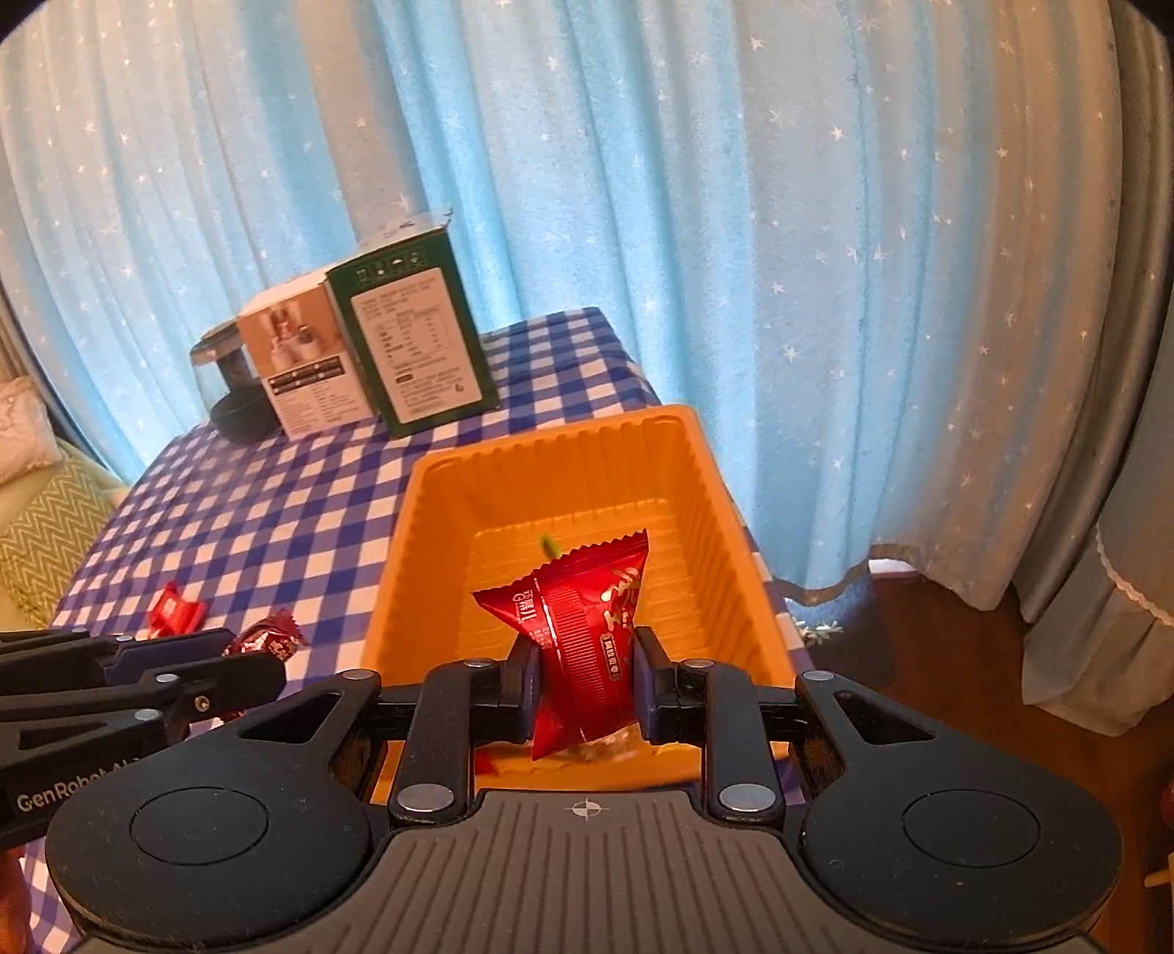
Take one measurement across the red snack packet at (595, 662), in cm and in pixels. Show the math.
True size ≈ 4.5 cm
Edge pixels: (557, 558), (619, 728)
Size in pixels = √((619 − 557)² + (728 − 558)²) = 181 px
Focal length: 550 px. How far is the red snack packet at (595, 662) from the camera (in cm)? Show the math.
Distance from the camera = focal length × true size / size in pixels = 550 × 4.5 / 181 = 13.7 cm
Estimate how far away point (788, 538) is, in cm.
105.9
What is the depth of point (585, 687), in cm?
12.8
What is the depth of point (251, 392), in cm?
65.4
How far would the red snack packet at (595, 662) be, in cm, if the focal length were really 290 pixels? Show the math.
Distance from the camera = focal length × true size / size in pixels = 290 × 4.5 / 181 = 7.2 cm
